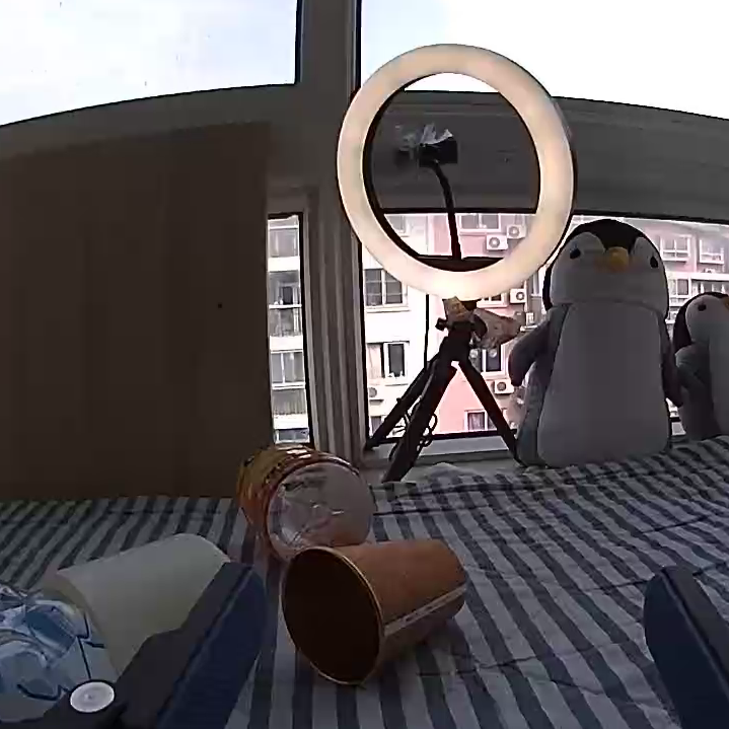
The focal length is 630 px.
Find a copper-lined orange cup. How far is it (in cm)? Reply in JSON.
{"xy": [373, 579], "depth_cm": 28.0}
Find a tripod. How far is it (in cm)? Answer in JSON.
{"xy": [462, 327], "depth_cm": 64.0}
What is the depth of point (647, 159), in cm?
73.2
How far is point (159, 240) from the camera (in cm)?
59.0
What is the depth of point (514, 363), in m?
0.72
